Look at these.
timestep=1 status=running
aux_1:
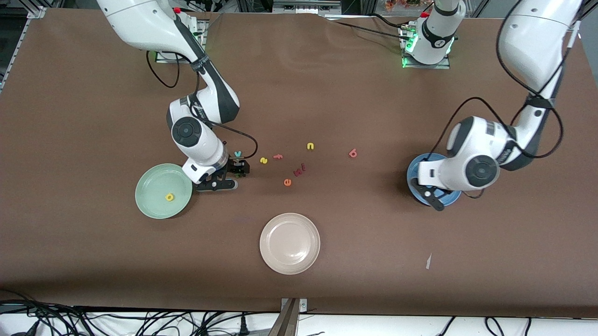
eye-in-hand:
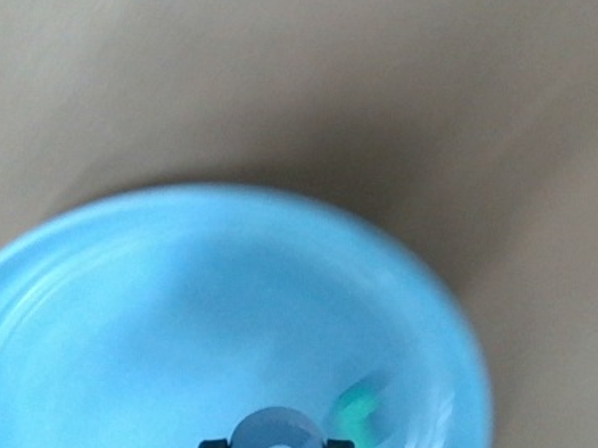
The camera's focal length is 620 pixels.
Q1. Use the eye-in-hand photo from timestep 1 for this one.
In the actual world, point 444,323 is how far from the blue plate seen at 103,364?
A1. 4.6 inches

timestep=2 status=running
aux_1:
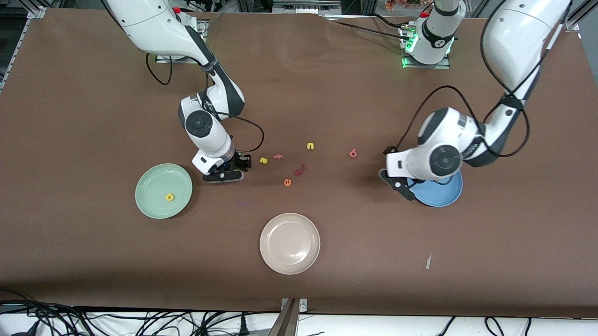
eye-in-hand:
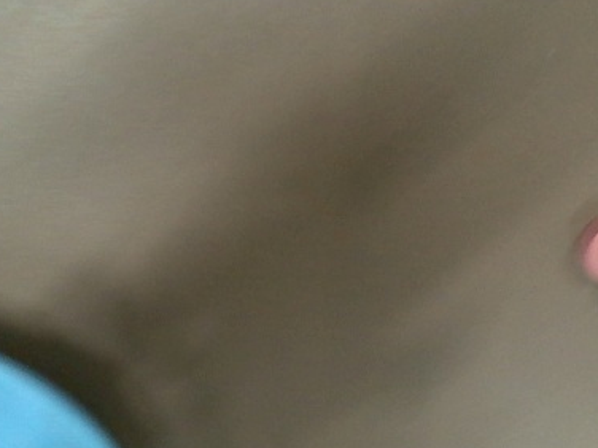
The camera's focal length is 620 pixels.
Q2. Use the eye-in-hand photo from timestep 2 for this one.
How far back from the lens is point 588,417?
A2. 10.5 inches

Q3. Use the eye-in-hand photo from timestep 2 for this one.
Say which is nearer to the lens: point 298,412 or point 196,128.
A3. point 196,128

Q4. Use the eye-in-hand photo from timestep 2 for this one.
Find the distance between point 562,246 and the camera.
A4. 9.4 inches

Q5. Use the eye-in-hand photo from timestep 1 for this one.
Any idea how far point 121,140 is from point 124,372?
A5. 3.2 inches

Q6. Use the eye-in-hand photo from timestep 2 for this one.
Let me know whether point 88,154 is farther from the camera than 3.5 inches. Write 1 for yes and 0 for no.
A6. 1

